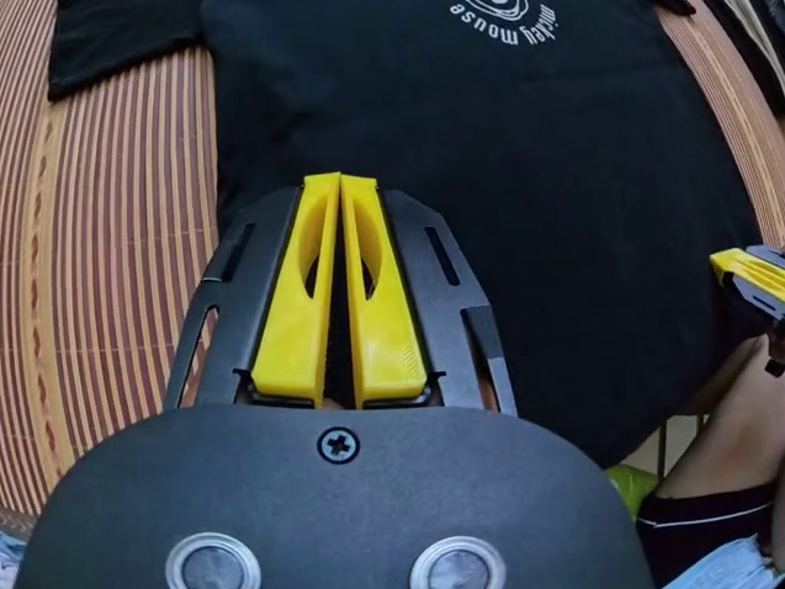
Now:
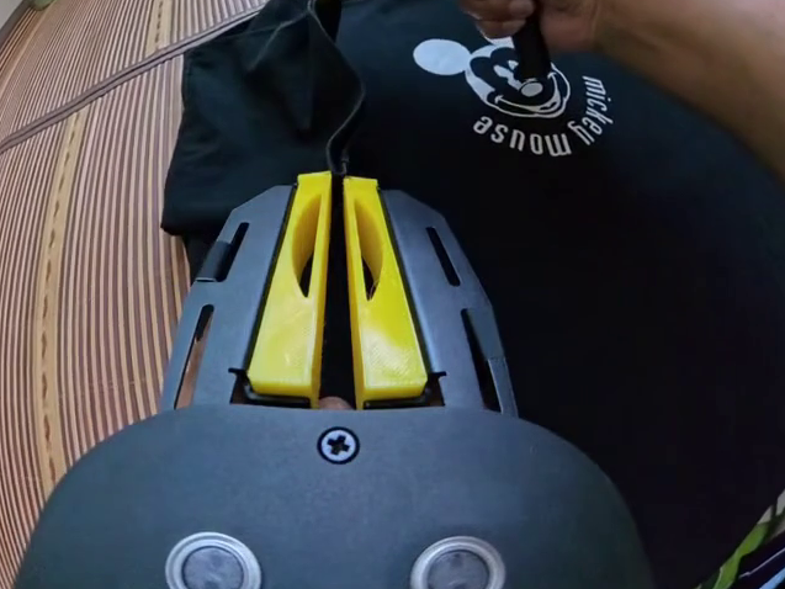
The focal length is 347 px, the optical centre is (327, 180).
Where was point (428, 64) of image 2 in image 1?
out of view
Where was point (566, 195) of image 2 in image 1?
[508, 67]
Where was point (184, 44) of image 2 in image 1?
out of view
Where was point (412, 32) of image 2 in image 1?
out of view
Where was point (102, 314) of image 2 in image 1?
[119, 97]
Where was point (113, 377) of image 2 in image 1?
[122, 146]
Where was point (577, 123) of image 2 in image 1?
[527, 29]
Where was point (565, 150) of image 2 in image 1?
[513, 42]
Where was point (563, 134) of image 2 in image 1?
[515, 32]
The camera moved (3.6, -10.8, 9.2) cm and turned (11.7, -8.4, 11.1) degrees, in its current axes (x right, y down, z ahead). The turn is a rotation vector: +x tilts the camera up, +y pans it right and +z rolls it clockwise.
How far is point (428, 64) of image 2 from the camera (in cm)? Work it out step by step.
In image 1: out of view, so can't triangulate
Estimated depth ≈ 33.9 cm
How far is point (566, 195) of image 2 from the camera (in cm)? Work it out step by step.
In image 1: (508, 67)
Lens distortion: too large to triangulate
Estimated depth ≈ 24.0 cm
